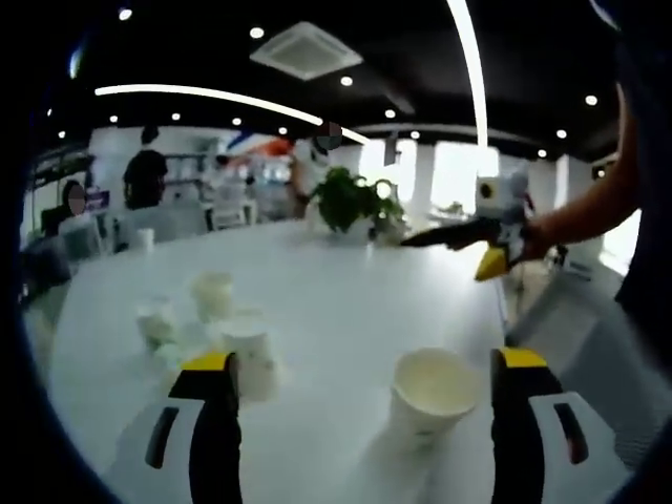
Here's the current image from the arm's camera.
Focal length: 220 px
In this image, the depth of the point at (483, 341) is roughly 318 millimeters.
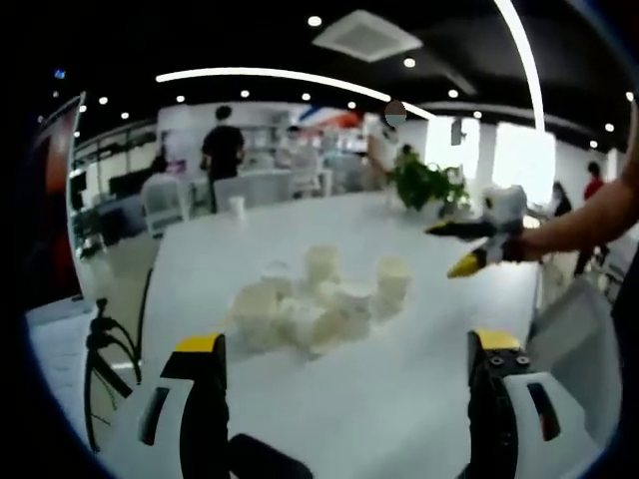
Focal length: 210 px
In this image, the depth of the white table near (419, 389) is roughly 222 millimeters.
